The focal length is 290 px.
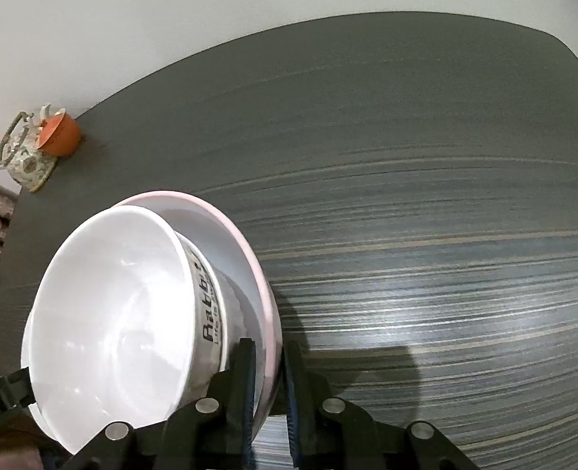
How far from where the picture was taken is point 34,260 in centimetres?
33.9

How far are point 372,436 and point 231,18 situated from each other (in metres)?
0.486

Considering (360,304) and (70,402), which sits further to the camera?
(360,304)

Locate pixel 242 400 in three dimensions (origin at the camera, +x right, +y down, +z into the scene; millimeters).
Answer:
(-13, 47, 75)

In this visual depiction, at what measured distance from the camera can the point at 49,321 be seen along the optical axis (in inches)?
4.33

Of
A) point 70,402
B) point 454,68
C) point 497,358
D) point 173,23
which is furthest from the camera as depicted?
point 173,23

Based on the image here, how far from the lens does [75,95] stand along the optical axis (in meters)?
0.420

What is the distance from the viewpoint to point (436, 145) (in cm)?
22.7

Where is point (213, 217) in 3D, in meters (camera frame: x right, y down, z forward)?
(-0.033, -0.008, 0.126)

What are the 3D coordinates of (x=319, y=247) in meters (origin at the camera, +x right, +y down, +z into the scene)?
(0.023, 0.009, 0.221)

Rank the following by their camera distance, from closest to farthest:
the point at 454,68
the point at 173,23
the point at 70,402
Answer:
the point at 70,402 → the point at 454,68 → the point at 173,23

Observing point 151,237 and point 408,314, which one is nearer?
point 151,237

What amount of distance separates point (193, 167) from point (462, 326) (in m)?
0.282

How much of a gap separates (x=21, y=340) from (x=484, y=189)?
23.90 inches

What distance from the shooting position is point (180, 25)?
34.6cm

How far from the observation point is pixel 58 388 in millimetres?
96

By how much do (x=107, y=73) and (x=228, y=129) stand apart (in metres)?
0.333

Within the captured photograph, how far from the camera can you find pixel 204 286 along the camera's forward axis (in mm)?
98

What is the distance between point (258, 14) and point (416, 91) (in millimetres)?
262

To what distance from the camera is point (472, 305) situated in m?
0.174

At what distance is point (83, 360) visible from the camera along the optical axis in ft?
0.380

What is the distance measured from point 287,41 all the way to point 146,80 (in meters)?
0.252

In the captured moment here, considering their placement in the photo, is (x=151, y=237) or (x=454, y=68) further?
(x=454, y=68)
